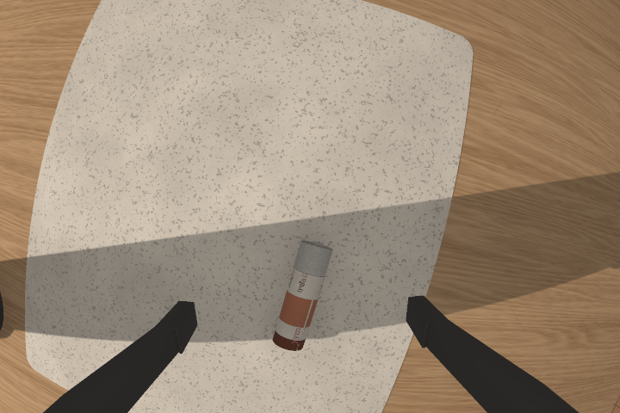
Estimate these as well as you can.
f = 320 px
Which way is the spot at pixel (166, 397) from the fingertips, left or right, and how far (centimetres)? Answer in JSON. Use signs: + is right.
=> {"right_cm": -10.7}
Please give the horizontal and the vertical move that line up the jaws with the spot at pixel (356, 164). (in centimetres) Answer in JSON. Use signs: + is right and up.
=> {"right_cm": 3.7, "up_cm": 6.1}
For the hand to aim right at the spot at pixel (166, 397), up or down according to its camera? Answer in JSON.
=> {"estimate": "down"}
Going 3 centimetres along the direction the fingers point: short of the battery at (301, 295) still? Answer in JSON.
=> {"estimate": true}
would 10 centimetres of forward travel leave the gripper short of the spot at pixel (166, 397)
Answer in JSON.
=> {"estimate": false}
